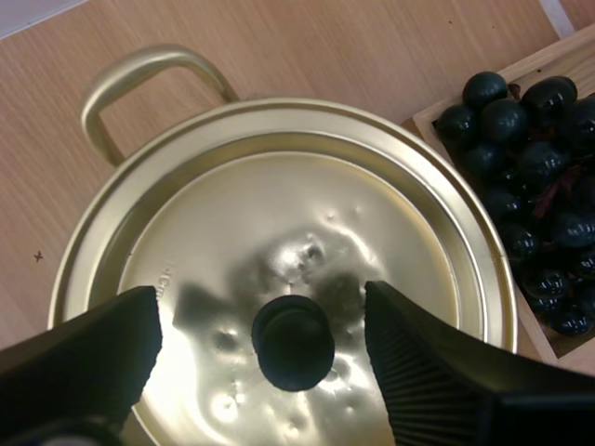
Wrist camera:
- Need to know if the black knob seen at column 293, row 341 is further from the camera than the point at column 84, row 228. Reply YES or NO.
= NO.
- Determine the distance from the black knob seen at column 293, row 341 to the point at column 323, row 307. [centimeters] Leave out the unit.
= 2.8
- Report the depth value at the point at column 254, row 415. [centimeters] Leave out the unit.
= 13.3
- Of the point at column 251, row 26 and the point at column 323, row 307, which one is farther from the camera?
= point at column 251, row 26
